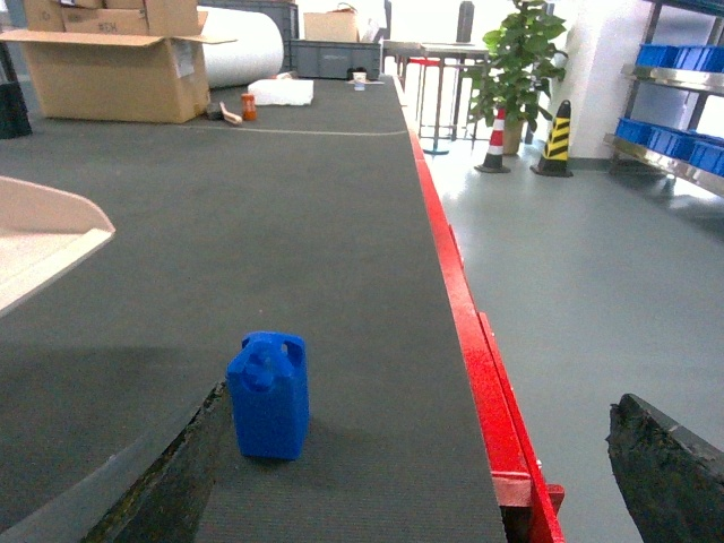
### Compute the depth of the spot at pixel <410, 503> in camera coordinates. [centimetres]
30.9 cm.

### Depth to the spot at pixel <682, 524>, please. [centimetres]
7.6 cm.

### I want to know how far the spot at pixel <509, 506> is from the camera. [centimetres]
32.3 cm.

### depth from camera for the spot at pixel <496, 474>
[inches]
13.0 in.

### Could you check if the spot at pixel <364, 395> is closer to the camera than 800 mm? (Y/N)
Y.

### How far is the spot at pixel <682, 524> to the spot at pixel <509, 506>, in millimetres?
279 mm.

